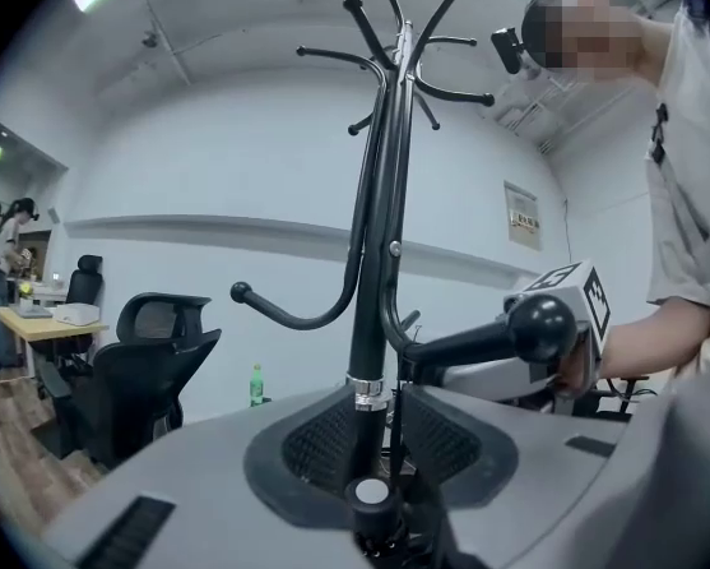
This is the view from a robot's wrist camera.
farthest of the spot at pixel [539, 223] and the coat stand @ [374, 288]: The spot at pixel [539, 223]
